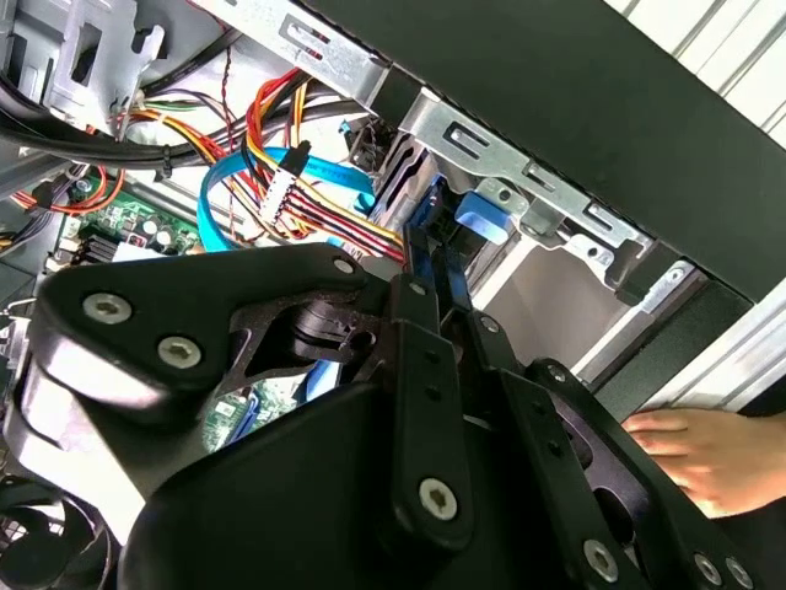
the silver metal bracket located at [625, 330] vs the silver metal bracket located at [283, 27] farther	The silver metal bracket located at [625, 330]
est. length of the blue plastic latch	1.6 cm
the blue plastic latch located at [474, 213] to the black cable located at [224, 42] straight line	19.6 cm
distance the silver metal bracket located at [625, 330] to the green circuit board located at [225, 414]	31.4 cm
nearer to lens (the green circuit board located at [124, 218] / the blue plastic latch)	The blue plastic latch
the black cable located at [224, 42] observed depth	25.8 cm
